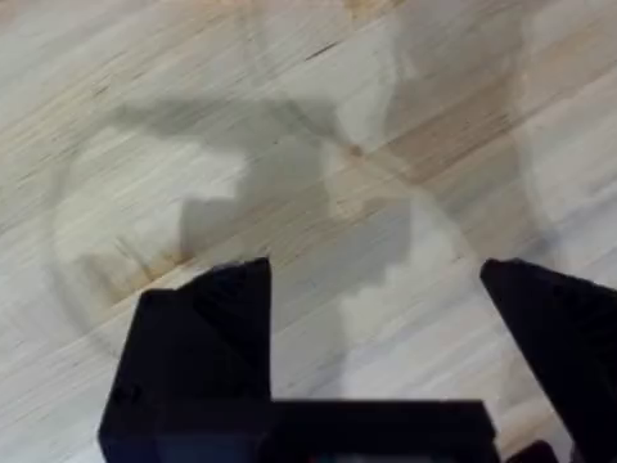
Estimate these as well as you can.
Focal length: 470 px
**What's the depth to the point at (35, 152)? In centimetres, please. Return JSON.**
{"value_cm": 34.4}

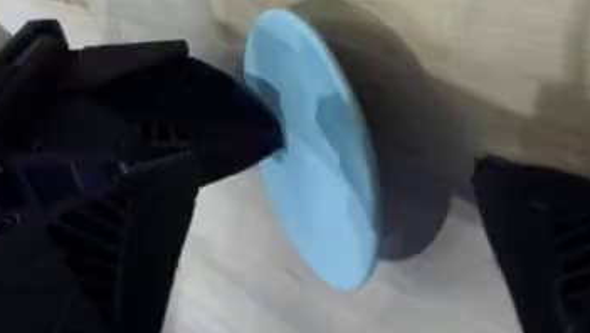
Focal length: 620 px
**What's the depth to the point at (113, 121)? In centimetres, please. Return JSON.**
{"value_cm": 24.9}

